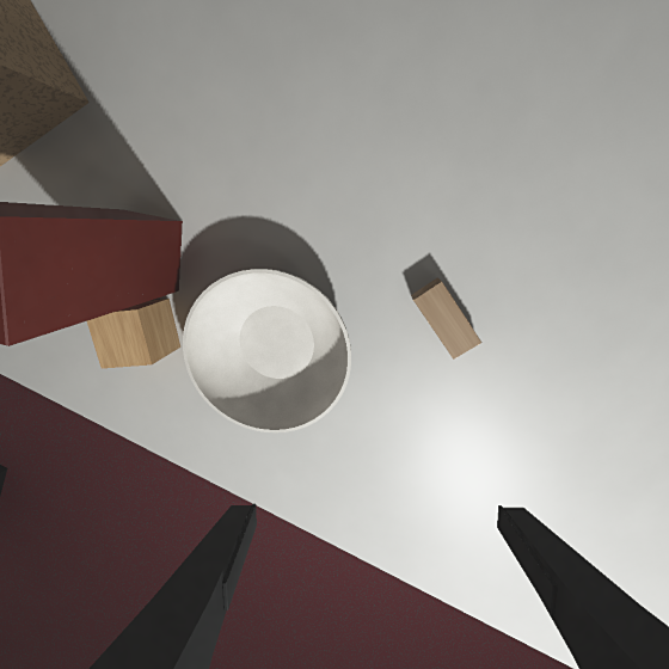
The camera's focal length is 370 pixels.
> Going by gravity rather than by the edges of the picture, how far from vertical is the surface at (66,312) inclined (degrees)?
0°
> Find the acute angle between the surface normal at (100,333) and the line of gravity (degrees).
0°
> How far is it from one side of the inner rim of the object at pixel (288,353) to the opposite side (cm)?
13.1 centimetres
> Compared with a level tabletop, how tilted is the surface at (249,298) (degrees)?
30°
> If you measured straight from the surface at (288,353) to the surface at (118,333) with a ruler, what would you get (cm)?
13.5 centimetres
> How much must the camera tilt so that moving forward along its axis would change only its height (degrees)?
18°
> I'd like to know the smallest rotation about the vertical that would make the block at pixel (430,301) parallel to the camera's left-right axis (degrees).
54°
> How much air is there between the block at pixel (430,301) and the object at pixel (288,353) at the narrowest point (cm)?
5.6 centimetres
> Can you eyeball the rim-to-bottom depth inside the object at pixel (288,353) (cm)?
3.4 centimetres
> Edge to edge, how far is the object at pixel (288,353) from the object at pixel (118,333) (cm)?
2.4 centimetres
